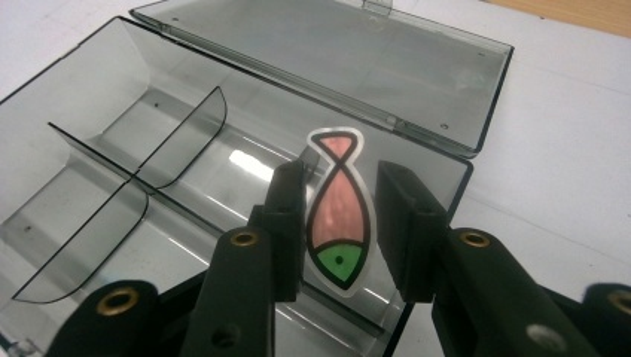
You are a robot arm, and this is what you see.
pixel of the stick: no stick in this image
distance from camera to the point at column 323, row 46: 8.2 inches
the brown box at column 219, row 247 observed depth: not in frame
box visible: yes
